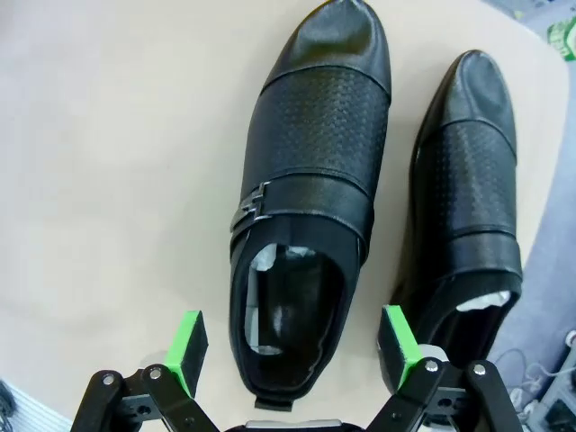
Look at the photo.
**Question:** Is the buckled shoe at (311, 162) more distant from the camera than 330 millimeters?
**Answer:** no

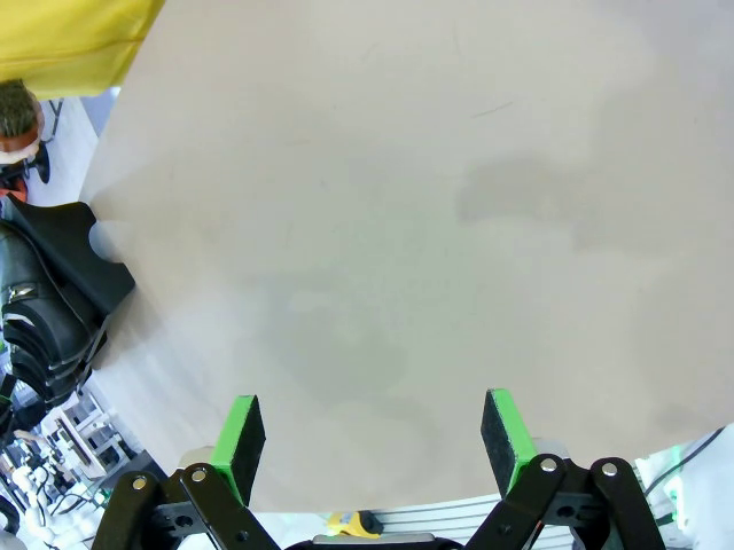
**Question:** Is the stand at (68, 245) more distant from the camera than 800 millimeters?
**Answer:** no

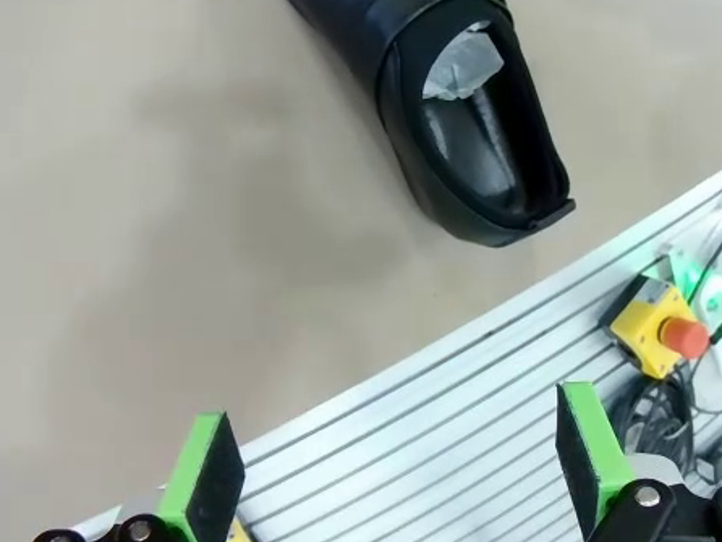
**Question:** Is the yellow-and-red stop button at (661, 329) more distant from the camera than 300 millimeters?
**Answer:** yes

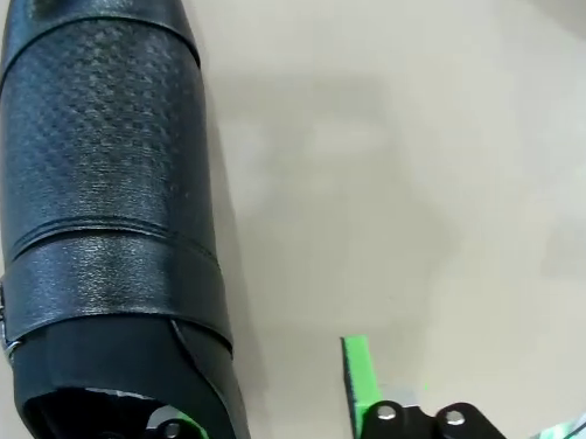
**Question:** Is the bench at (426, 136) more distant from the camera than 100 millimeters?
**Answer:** yes

